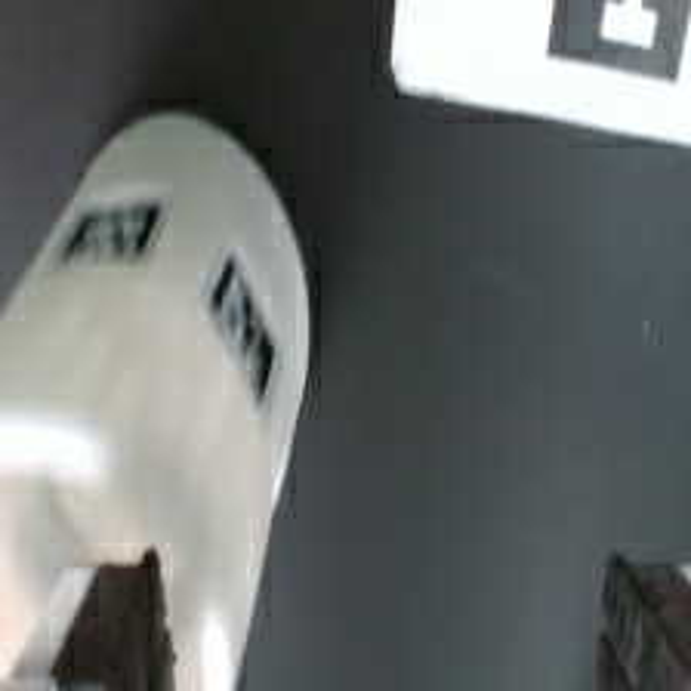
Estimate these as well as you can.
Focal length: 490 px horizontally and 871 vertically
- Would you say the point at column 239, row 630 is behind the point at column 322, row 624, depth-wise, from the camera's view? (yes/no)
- No
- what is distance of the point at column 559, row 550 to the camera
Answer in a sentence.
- The camera is separated from the point at column 559, row 550 by 211 millimetres.
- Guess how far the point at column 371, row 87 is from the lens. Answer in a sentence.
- The range from the camera to the point at column 371, row 87 is 166 millimetres.
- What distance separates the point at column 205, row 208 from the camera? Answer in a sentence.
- The distance from the camera to the point at column 205, row 208 is 138 millimetres.
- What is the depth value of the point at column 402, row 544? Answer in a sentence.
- Looking through the camera, the point at column 402, row 544 is about 206 millimetres away.
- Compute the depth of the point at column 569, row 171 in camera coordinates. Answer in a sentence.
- The point at column 569, row 171 lies at roughly 176 millimetres from the camera.
